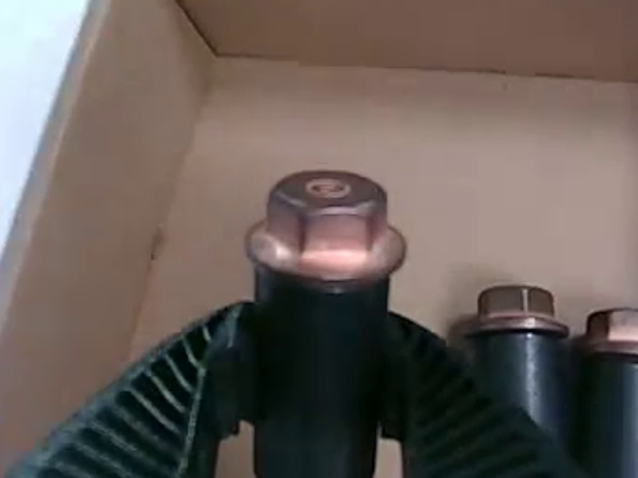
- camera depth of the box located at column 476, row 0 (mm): 184
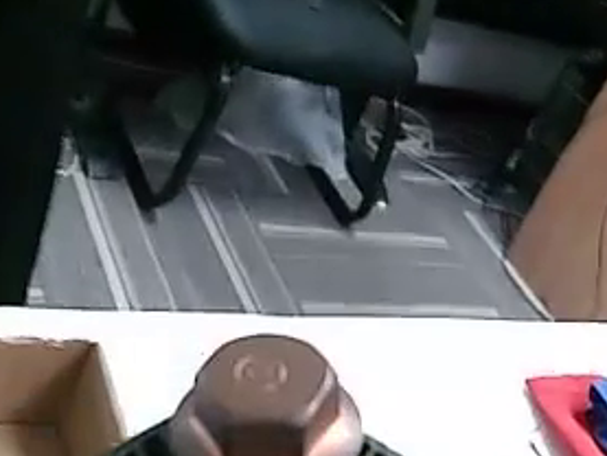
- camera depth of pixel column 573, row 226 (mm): 2064
